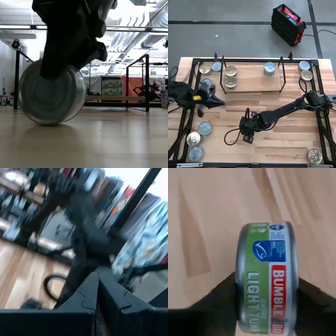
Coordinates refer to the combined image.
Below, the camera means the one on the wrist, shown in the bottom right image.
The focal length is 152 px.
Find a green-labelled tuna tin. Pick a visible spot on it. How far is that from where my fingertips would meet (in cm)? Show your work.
Where the fingertips would meet: pixel (263, 278), depth ≈ 10.9 cm
Green-labelled tuna tin: pixel (269, 277), depth ≈ 8.0 cm
Forward = object depth - fingertip depth = 8.0 - 10.9 = -2.9 cm
Right of the fingertips ≈ 0.0 cm
Down from the fingertips ≈ -0.5 cm
Straight-line distance = √(forward² + right² + down²) = √((-2.9)² + 0.0² + (-0.5)²) = 2.9 cm
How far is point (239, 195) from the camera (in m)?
0.18
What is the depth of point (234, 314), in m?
0.08
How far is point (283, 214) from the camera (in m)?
0.17
